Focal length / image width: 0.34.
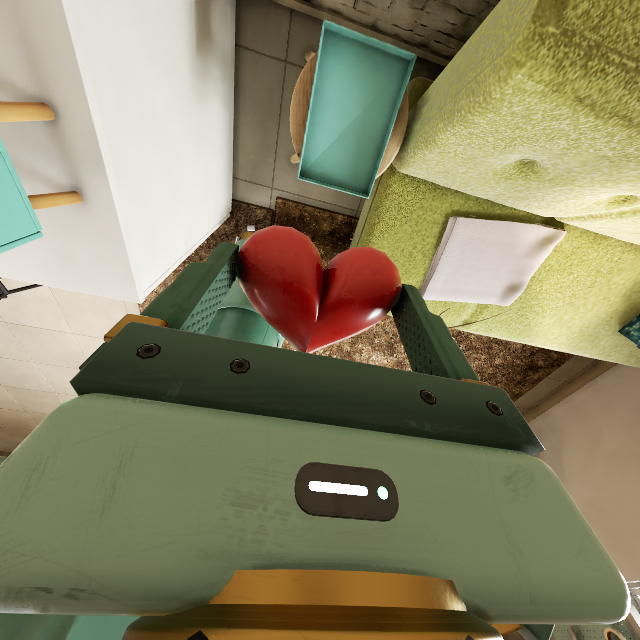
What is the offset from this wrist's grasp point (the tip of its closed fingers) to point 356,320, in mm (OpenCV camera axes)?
(20, 26, -12)

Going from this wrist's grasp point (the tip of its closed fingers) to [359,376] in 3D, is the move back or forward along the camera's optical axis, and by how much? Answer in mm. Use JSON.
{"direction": "back", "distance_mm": 85}

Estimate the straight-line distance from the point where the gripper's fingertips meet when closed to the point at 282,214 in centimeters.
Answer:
112.3

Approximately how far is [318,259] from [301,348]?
0.184 ft

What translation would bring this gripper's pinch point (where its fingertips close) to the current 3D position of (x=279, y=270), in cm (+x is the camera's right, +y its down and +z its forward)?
(-2.1, 0.0, -2.7)

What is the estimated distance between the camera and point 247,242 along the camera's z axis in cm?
12.8

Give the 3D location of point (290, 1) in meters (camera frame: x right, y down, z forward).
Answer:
(-0.088, -0.954, 0.729)

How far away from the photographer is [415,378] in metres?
0.071

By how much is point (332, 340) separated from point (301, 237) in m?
0.062

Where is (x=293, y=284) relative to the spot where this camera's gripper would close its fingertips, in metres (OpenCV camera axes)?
(-0.014, 0.007, -0.027)

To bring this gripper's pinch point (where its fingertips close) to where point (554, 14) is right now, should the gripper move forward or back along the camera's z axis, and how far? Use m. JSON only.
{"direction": "forward", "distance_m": 0.132}

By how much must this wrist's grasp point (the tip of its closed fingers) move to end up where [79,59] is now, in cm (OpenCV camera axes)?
(-32.9, -33.0, 18.1)

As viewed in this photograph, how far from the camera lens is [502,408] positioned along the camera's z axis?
7.0 centimetres

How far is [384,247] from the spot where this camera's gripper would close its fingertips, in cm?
79.4

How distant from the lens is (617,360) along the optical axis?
123.0cm

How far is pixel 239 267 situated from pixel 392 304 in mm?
91

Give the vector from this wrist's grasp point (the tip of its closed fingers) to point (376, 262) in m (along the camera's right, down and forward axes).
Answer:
(0.030, -0.006, -0.019)

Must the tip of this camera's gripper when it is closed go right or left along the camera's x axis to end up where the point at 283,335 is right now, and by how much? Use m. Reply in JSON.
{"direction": "left", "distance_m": 0.024}

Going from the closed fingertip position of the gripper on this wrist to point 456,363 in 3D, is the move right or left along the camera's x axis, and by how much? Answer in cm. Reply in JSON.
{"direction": "right", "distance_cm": 5.6}

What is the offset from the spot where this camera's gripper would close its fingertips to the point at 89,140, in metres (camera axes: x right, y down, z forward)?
(-0.366, -0.259, 0.235)
